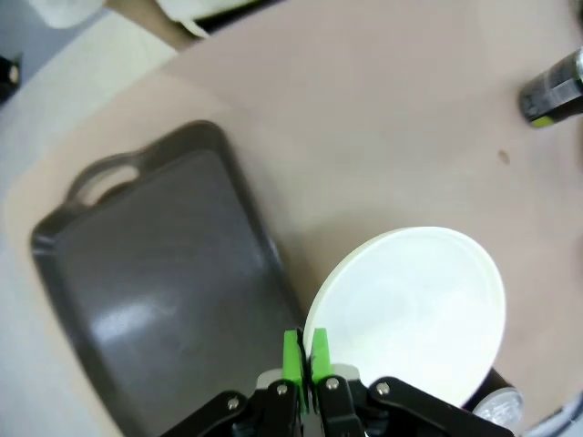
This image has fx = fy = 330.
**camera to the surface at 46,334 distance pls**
35.1 cm.

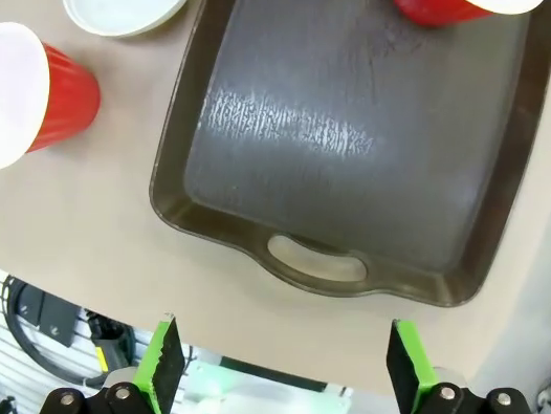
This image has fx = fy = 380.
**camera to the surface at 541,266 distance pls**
123.3 cm.

